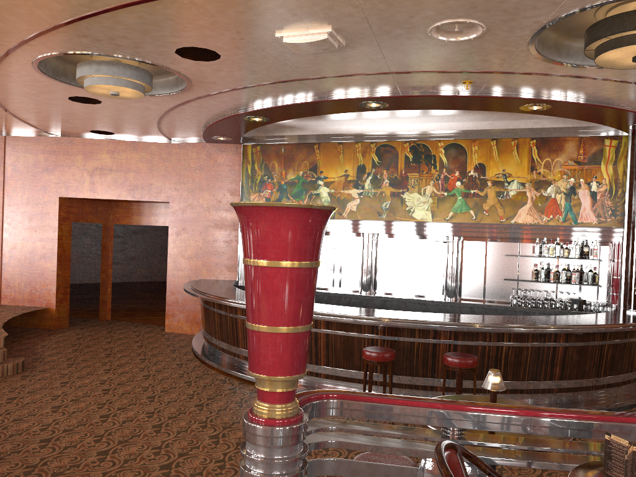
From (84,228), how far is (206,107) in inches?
531

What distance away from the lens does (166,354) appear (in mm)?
8473

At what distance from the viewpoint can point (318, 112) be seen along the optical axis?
725 centimetres

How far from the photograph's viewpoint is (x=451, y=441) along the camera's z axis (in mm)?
2015

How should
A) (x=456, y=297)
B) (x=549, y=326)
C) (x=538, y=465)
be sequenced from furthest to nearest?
(x=456, y=297) → (x=549, y=326) → (x=538, y=465)

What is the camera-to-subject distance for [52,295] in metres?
10.2

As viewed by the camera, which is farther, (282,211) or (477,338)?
(477,338)

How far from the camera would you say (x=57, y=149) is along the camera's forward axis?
10.1 meters

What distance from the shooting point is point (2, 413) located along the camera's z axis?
18.3 ft

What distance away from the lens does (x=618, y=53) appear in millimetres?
4305

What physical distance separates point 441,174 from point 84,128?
241 inches

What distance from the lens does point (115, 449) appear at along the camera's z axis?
4779 mm

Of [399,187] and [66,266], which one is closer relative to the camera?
[399,187]

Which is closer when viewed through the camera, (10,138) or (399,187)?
(399,187)

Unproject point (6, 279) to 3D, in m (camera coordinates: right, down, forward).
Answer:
(-5.83, 0.63, 10.31)

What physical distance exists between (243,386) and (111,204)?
6.22 metres

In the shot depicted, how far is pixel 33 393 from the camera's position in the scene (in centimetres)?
627

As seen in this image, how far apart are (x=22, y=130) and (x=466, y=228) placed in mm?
7941

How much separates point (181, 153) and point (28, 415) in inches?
231

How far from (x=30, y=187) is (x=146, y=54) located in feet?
20.3

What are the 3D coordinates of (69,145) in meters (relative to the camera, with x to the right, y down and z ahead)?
(-4.58, -1.86, 10.15)

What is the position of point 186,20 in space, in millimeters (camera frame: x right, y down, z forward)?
(-1057, -1813, 4430)

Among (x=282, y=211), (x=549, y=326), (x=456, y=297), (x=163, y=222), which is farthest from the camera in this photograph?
(x=163, y=222)
